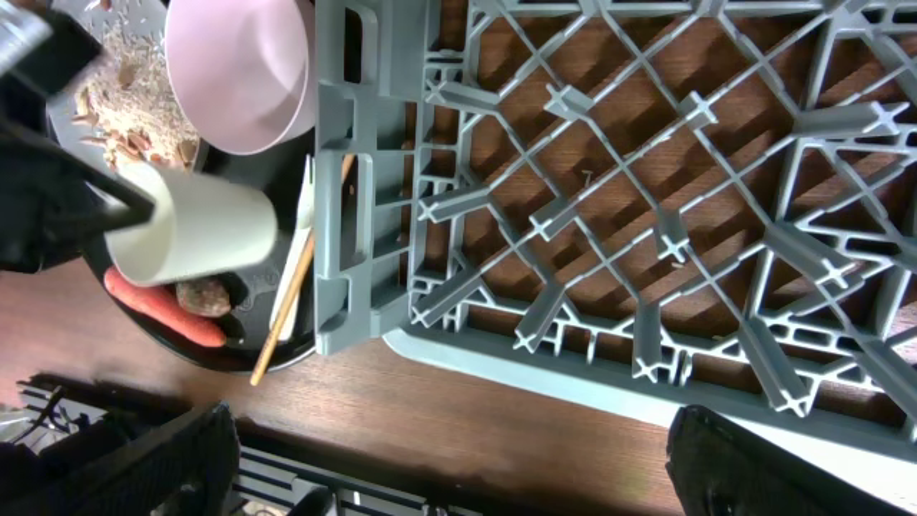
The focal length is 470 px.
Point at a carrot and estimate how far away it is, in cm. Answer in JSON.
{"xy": [148, 300], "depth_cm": 41.6}
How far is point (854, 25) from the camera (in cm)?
20.3
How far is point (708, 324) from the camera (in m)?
0.27
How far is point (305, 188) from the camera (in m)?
0.35
